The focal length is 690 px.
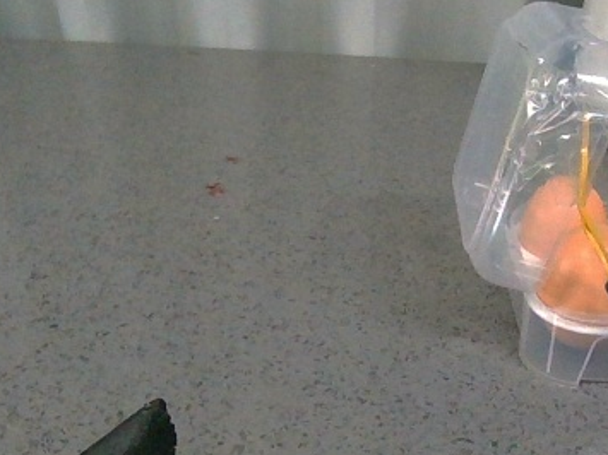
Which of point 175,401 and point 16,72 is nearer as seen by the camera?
point 175,401

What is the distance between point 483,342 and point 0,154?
1.203 feet

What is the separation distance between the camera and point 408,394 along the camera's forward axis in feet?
0.877

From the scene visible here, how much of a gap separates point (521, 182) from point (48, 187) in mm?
316

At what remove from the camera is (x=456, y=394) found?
0.872 feet

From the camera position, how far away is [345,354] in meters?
0.291

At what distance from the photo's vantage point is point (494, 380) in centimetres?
27.2

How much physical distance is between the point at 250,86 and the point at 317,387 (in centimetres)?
43.2

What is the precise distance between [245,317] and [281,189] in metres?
0.144

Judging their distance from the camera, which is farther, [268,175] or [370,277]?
[268,175]

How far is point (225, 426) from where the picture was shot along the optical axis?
256mm

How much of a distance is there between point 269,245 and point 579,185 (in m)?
0.187

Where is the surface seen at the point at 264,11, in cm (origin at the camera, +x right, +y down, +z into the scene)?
(-3.8, -22.2, 73.3)

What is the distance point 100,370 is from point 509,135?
0.188m

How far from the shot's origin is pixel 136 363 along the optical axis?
292 millimetres

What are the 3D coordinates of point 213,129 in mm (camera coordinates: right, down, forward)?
(-68, -74, 544)

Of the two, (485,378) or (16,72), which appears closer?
(485,378)

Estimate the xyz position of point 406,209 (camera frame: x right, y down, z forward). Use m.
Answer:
(0.063, -0.011, 0.415)

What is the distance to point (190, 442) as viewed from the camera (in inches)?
9.84

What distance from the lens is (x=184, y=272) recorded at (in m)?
0.356

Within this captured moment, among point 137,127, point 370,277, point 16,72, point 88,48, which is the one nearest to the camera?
point 370,277

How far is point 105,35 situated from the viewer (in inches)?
30.38

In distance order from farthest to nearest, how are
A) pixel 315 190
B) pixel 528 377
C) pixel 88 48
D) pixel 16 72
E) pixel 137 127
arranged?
1. pixel 88 48
2. pixel 16 72
3. pixel 137 127
4. pixel 315 190
5. pixel 528 377
